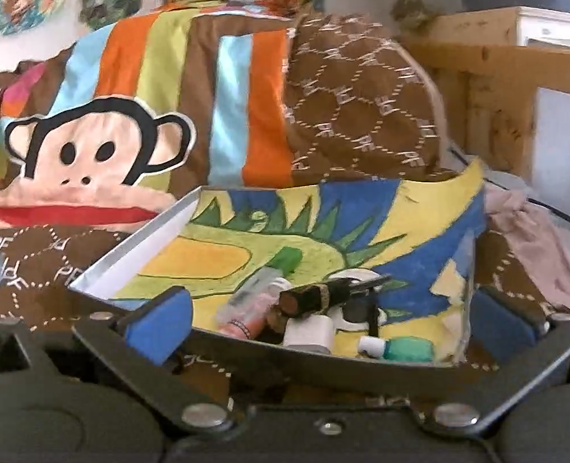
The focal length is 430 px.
Operator: Which object has the greater depth, the spot at pixel (433, 390) or the spot at pixel (10, 9)?
Robot: the spot at pixel (10, 9)
Operator: Distance from camera: which is greater, the spot at pixel (411, 224) or the spot at pixel (320, 18)?
Robot: the spot at pixel (320, 18)
Operator: quick q: the spot at pixel (332, 153) under 30 centimeters from the cam? True or false?
Robot: false
Operator: How far is the spot at pixel (332, 153) from the spot at pixel (10, 9)? Use centimetres.
Robot: 140.6 centimeters
Operator: I'd like the distance from the camera to the spot at pixel (279, 169). Use centimetres.
Robot: 61.7 centimeters
Operator: How far back from the lens is the spot at pixel (510, 195)? Use centimetres.
Robot: 46.3 centimeters
